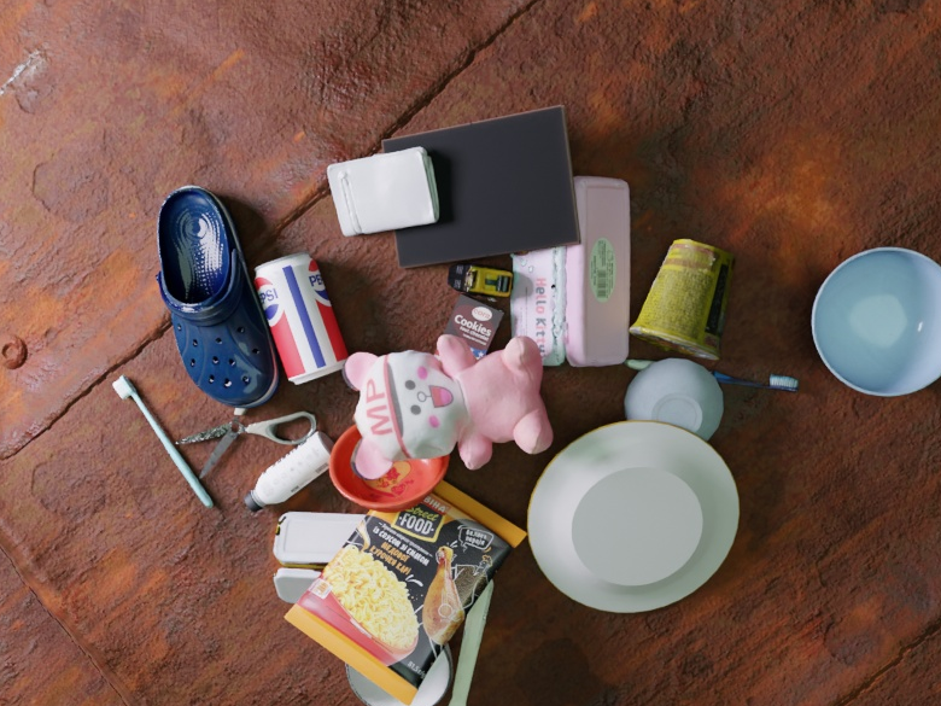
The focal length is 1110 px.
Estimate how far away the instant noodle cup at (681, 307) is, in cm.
115.8
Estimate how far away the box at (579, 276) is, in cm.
119.1
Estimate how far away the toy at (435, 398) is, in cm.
115.6
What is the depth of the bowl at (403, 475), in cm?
119.8
